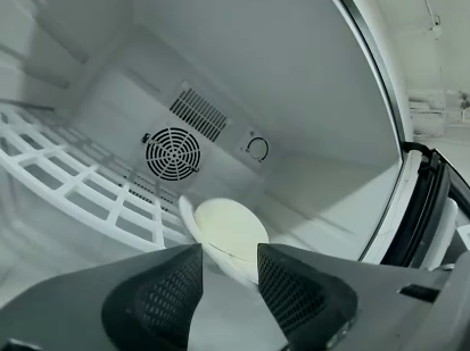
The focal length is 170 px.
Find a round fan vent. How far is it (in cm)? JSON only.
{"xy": [172, 152], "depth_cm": 24.8}
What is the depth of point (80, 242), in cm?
21.3
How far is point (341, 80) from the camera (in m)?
0.130
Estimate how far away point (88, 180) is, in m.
0.125
